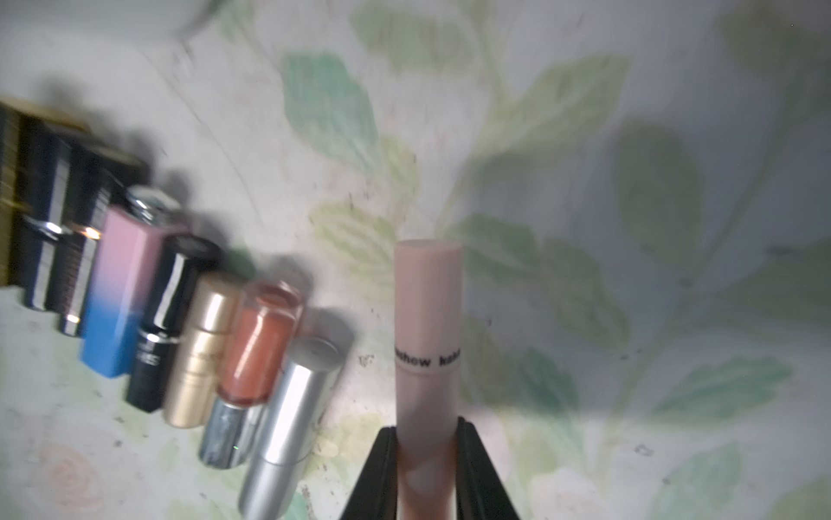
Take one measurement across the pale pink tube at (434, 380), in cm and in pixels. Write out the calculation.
Real size: about 1.7 cm
Opposite edges: (395, 380), (458, 380)
Apparent size = 458 - 395 = 63 px
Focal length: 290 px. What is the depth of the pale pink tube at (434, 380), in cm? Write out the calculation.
Distance from the camera = focal length * real size / apparent size = 290 * 1.7 / 63 = 7.8 cm
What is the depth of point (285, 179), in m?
0.117
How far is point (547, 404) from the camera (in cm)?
11.3
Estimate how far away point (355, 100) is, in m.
0.108
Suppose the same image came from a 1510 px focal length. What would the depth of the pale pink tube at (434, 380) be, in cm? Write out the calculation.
Distance from the camera = focal length * real size / apparent size = 1510 * 1.7 / 63 = 40.7 cm
